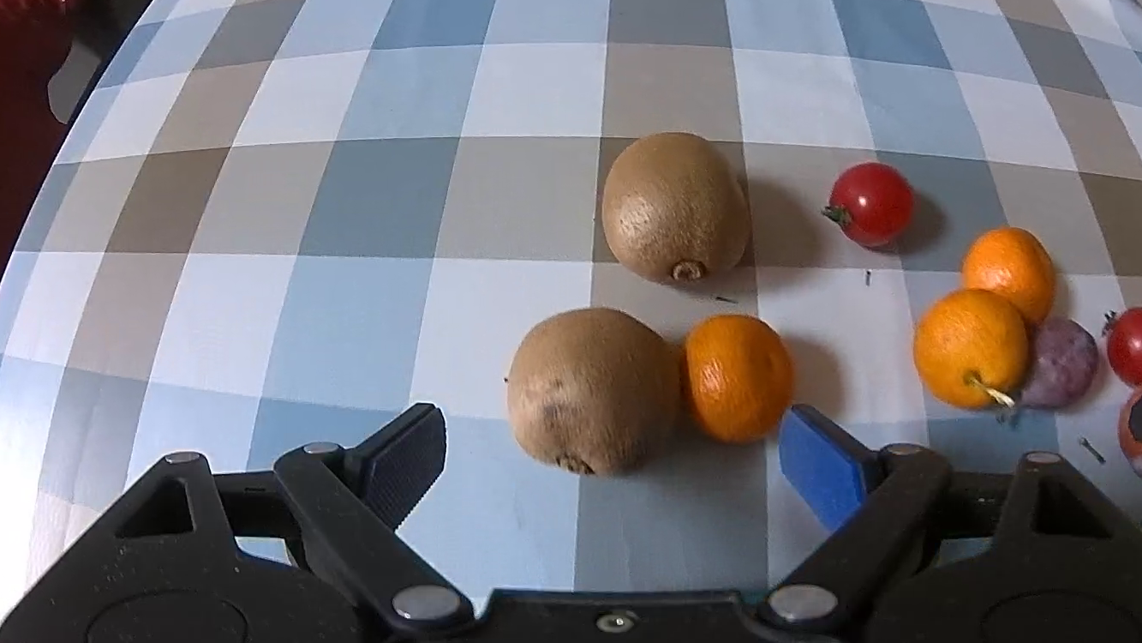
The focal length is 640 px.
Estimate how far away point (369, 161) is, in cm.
27.3
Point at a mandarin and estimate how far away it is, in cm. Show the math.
Pixel: (738, 377)
Edge pixels: (734, 314), (747, 443)
Size in pixels = sqrt((747 - 734)^2 + (443 - 314)^2) = 130 px
True size ≈ 4.2 cm
Depth = focal length * true size / size in pixels = 640 * 4.2 / 130 = 20.7 cm
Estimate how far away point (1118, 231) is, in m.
0.255
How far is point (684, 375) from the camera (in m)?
0.196
